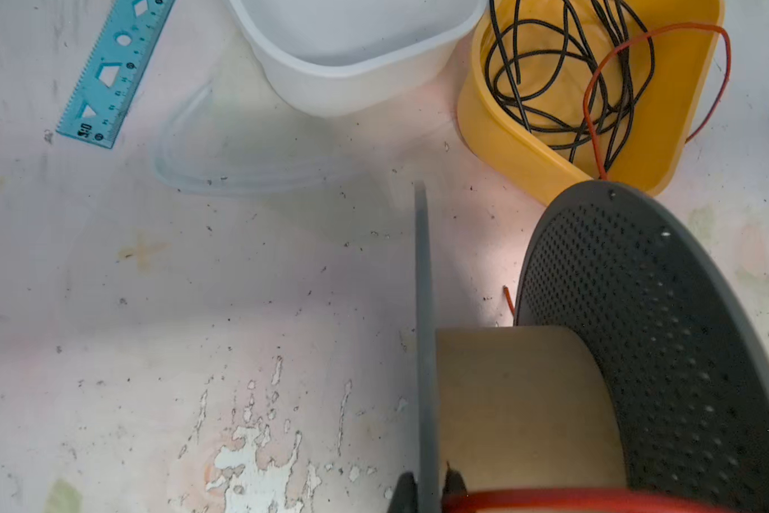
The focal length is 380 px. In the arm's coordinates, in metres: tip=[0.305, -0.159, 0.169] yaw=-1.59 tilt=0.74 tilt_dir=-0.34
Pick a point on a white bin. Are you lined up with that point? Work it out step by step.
White bin: pixel (428, 49)
Going straight down, the gripper lands at: (354, 412)
Gap right in the picture ~ 0.029 m
Gap up in the picture ~ 0.204 m
Picture right, in the arm's axes = (cos(yaw), sin(yaw)) = (cos(-1.59), sin(-1.59)) = (-0.019, -1.000)
Picture up, in the arm's axes = (-sin(yaw), cos(yaw)) = (1.000, -0.019)
Move = gap right * picture right + gap up * picture up = 0.029 * (-0.019, -1.000) + 0.204 * (1.000, -0.019) = (0.203, -0.033) m
New position = tip + move = (0.305, -0.159) + (0.203, -0.033) = (0.508, -0.192) m
Distance to move = sqrt(0.203**2 + (-0.033)**2) = 0.206 m
Lined up (within 0.02 m)? 0.206 >= 0.02, so no
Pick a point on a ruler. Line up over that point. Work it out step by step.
Ruler: pixel (128, 36)
Going straight down, the gripper lands at: (354, 412)
Gap right in the picture ~ -0.156 m
Gap up in the picture ~ 0.228 m
Picture right, in the arm's axes = (cos(yaw), sin(yaw)) = (cos(-1.59), sin(-1.59)) = (-0.019, -1.000)
Picture up, in the arm's axes = (-sin(yaw), cos(yaw)) = (1.000, -0.019)
Move = gap right * picture right + gap up * picture up = -0.156 * (-0.019, -1.000) + 0.228 * (1.000, -0.019) = (0.231, 0.152) m
New position = tip + move = (0.305, -0.159) + (0.231, 0.152) = (0.536, -0.007) m
Distance to move = sqrt(0.231**2 + 0.152**2) = 0.277 m
Lined up already (within 0.02 m)? 0.277 >= 0.02, so no
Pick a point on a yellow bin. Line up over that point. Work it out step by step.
Yellow bin: pixel (689, 95)
Going straight down, the gripper lands at: (354, 412)
Gap right in the picture ~ 0.235 m
Gap up in the picture ~ 0.213 m
Picture right, in the arm's axes = (cos(yaw), sin(yaw)) = (cos(-1.59), sin(-1.59)) = (-0.019, -1.000)
Picture up, in the arm's axes = (-sin(yaw), cos(yaw)) = (1.000, -0.019)
Move = gap right * picture right + gap up * picture up = 0.235 * (-0.019, -1.000) + 0.213 * (1.000, -0.019) = (0.209, -0.239) m
New position = tip + move = (0.305, -0.159) + (0.209, -0.239) = (0.514, -0.398) m
Distance to move = sqrt(0.209**2 + (-0.239)**2) = 0.317 m
Lined up already (within 0.02 m)? 0.317 >= 0.02, so no
